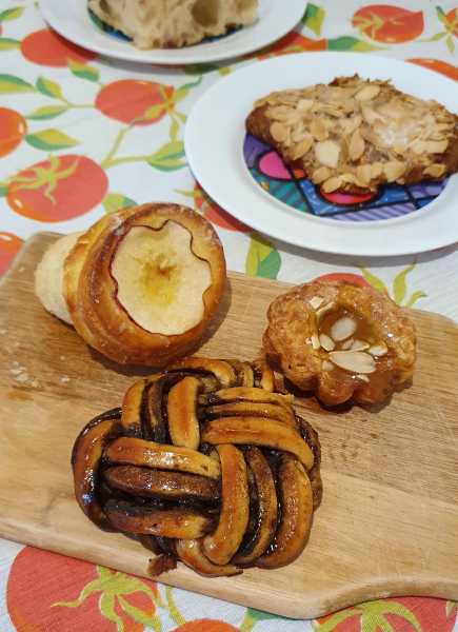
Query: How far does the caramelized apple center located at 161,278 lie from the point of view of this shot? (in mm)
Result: Depth: 507 mm.
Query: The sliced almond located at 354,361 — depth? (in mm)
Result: 490 mm.
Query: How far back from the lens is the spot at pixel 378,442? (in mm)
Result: That's 493 mm.
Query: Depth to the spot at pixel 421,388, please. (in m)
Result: 0.517 m or so.
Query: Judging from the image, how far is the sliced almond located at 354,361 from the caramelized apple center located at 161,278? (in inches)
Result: They're about 4.2 in apart.
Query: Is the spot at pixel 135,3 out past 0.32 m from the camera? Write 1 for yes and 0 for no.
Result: 1
